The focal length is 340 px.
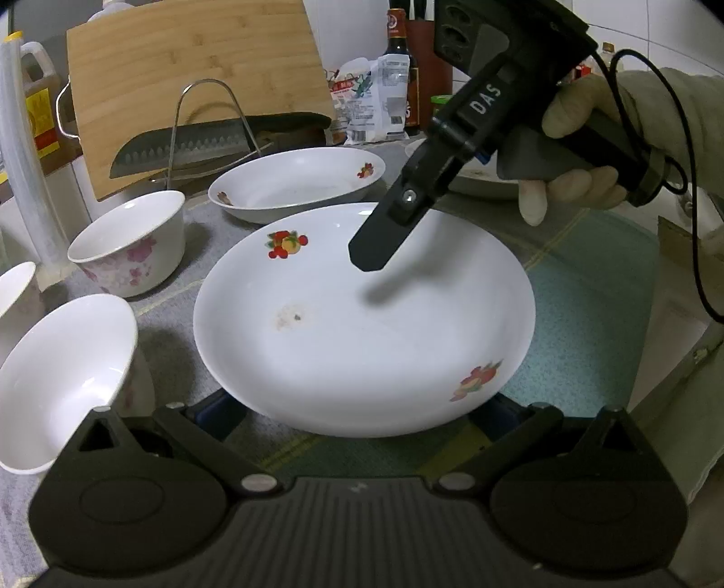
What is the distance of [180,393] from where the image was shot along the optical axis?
16.3cm

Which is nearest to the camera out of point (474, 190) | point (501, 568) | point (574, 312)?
point (501, 568)

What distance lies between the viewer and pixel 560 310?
19.1 centimetres

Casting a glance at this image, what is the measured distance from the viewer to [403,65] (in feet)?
1.49

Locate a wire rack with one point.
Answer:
(175,130)

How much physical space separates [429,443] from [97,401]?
182 millimetres

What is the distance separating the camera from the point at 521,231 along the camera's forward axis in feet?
0.91

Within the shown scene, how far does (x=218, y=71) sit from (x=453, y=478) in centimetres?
47.9

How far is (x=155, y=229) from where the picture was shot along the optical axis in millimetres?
207

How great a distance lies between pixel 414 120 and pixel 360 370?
52.6 centimetres

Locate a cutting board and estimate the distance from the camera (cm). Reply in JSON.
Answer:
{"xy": [190, 91], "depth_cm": 32.5}

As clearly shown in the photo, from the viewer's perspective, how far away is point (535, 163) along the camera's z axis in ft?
0.52

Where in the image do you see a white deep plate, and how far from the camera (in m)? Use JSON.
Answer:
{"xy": [362, 326], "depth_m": 0.187}

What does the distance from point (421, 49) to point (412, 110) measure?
0.420ft

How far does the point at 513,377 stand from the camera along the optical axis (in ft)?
0.51

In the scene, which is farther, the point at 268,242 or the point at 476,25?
the point at 268,242

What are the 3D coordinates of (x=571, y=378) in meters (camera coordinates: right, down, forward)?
(0.115, 0.042, 0.150)

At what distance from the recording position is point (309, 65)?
0.41 m

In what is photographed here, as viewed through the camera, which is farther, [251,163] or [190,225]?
[251,163]

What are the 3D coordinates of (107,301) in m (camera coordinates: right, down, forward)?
(-0.133, 0.001, 0.144)
